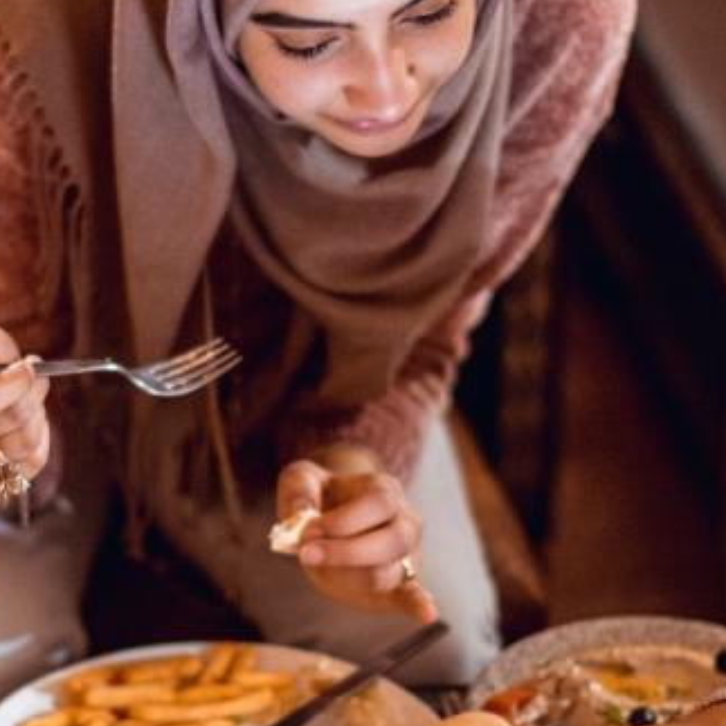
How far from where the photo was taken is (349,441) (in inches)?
90.8

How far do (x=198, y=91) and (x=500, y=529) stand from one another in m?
0.74

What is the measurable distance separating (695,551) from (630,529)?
0.10 m

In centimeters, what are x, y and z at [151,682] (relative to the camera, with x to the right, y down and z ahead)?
(-17, 25, 182)

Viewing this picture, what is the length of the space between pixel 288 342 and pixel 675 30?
3.72 ft

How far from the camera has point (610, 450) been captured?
12.1 feet

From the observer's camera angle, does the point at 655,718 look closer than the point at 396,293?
Yes

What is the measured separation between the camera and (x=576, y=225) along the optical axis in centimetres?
419

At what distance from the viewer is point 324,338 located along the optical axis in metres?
2.35

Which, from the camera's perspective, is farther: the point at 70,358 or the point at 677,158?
the point at 677,158

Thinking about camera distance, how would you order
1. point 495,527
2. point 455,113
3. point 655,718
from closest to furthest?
point 655,718
point 455,113
point 495,527

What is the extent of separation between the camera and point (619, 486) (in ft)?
11.7

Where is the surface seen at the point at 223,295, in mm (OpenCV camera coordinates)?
(-138, -67, 2318)

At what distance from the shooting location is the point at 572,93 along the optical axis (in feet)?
7.42

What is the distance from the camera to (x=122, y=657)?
6.09 ft

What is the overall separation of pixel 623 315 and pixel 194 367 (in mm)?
1921

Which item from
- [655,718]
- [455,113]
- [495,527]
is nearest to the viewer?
[655,718]

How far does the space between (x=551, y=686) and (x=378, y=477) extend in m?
0.27

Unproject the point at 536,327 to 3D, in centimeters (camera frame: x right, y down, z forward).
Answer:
(21, -4, 289)

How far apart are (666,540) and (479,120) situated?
1409 millimetres

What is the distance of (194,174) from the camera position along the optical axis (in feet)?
6.98

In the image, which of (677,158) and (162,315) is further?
(677,158)

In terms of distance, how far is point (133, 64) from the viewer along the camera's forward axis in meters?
2.07
